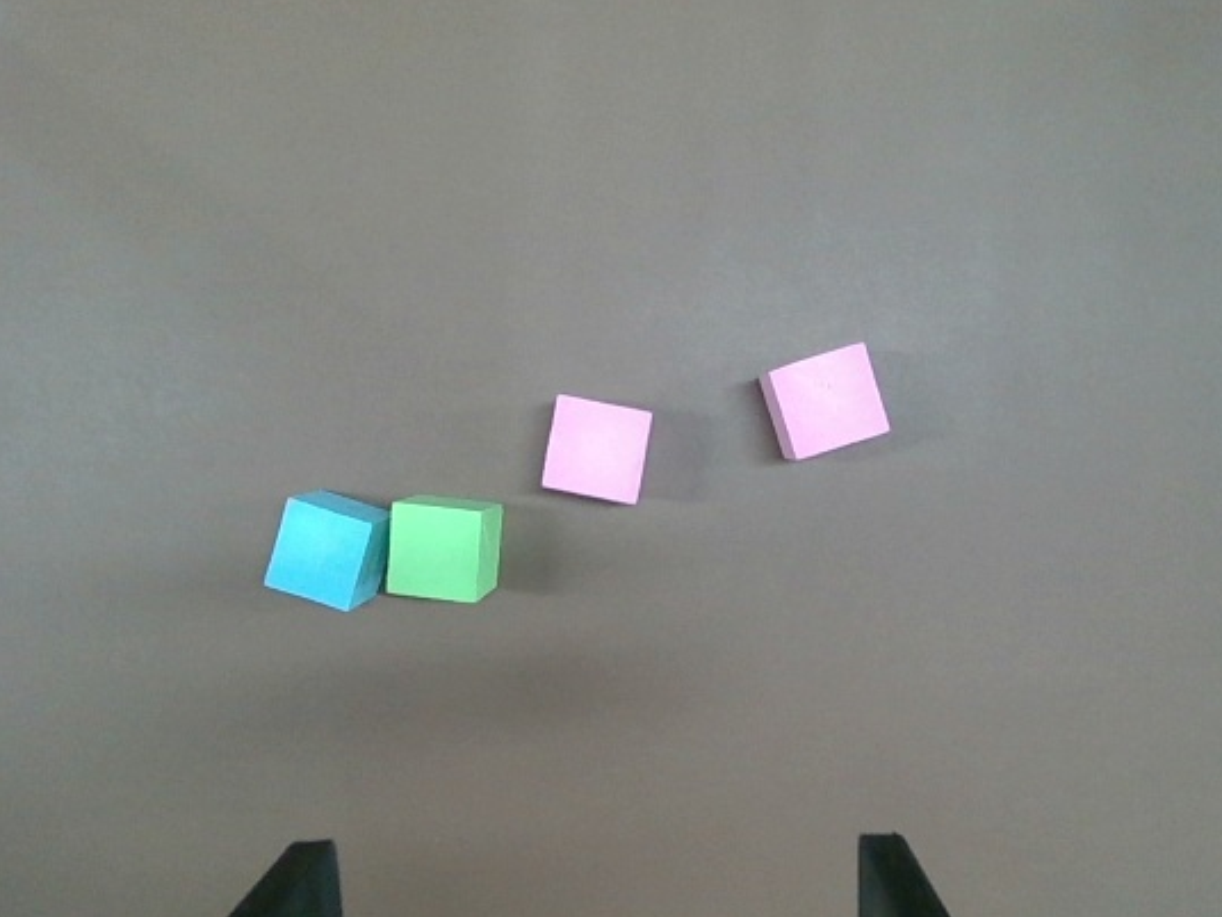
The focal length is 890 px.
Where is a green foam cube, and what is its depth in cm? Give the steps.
Pixel: (443, 537)
Edges: (439, 599), (448, 497)
Size in pixels = √((448 - 439)² + (599 - 497)²) = 102 px
Actual size ≈ 6.7 cm
Distance = focal length × actual size / size in pixels = 890 × 6.7 / 102 = 58.5 cm
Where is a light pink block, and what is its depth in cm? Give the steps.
Pixel: (824, 398)
Edges: (773, 418), (875, 387)
Size in pixels = √((875 - 773)² + (418 - 387)²) = 107 px
Actual size ≈ 6.7 cm
Distance = focal length × actual size / size in pixels = 890 × 6.7 / 107 = 55.7 cm
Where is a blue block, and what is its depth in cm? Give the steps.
Pixel: (331, 546)
Edges: (279, 534), (384, 566)
Size in pixels = √((384 - 279)² + (566 - 534)²) = 110 px
Actual size ≈ 6.9 cm
Distance = focal length × actual size / size in pixels = 890 × 6.9 / 110 = 55.8 cm
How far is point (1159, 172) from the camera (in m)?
0.592
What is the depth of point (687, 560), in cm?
62.7
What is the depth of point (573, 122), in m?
0.596
